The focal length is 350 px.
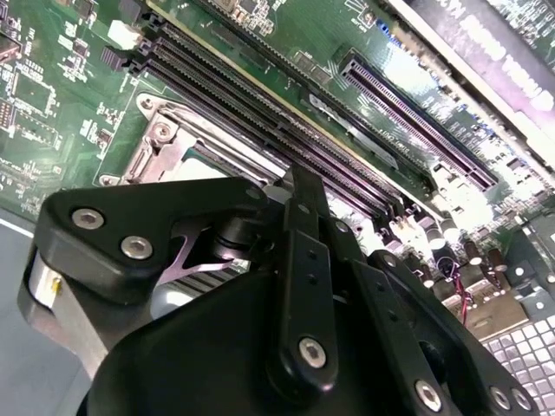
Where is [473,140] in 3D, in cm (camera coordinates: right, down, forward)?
(9.0, -2.9, 15.5)

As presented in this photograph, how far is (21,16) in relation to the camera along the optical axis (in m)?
0.138

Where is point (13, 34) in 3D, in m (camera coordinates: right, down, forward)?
(-0.110, -0.072, 0.143)

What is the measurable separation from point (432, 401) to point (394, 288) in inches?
1.95

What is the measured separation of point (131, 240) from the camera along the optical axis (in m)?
0.075

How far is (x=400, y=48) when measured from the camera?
0.438 feet

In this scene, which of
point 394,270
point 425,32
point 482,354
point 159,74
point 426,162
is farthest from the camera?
point 426,162

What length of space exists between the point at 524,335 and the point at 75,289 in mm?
205

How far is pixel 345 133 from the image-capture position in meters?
0.133

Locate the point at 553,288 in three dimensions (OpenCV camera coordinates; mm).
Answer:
(141, 42, 172)

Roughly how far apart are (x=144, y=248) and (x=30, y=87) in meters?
0.134

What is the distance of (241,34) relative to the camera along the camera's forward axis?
13.0 centimetres

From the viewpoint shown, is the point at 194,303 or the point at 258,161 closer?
the point at 194,303

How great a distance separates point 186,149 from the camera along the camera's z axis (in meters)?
0.162

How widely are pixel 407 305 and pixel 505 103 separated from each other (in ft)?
0.210

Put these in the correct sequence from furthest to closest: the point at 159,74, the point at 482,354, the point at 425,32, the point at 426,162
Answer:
the point at 426,162 → the point at 159,74 → the point at 482,354 → the point at 425,32

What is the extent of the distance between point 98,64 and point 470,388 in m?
0.176

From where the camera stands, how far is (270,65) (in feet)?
0.428

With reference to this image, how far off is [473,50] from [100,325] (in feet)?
0.305

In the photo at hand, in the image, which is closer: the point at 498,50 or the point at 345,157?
the point at 498,50

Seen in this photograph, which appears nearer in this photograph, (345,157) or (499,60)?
(499,60)

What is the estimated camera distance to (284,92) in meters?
0.122

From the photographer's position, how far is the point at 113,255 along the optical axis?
0.070m
